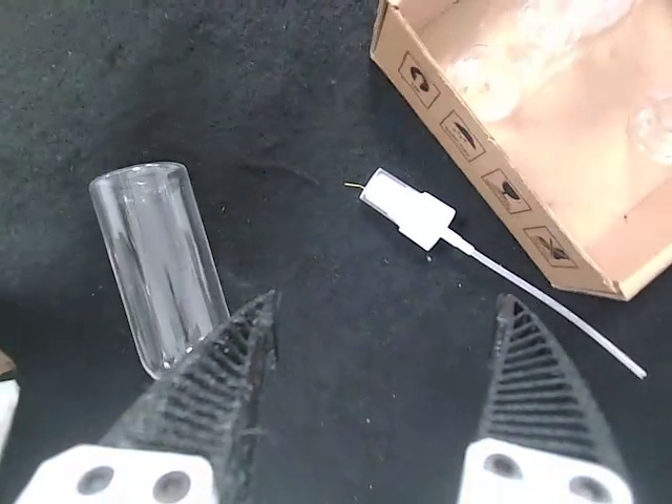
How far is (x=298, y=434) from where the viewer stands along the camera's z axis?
0.767ft

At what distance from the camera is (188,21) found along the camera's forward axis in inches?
9.40

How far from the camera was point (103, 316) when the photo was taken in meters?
0.232

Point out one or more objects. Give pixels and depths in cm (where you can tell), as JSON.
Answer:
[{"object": "black desk", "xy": [263, 84], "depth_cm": 23.8}, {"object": "cardboard box", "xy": [494, 180], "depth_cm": 21.5}, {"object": "clear plastic bottle", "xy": [158, 264]}]

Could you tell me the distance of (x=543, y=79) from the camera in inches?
9.43

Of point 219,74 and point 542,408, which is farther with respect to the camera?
point 219,74

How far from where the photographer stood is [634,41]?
24.3cm

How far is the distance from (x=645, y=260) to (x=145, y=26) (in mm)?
249

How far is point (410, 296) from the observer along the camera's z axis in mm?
237

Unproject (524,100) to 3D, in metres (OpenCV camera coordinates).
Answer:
(0.097, -0.073, 0.239)

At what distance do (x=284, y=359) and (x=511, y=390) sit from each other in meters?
0.156

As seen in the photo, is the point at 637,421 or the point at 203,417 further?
the point at 637,421

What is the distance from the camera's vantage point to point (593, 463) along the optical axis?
0.246 ft

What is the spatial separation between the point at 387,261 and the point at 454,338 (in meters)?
0.050

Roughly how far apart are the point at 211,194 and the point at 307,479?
0.147 m

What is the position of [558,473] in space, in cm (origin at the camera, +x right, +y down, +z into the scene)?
(3.4, 3.4, 7.2)

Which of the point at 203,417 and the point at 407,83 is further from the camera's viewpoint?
the point at 407,83

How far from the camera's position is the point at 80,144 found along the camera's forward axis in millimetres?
235
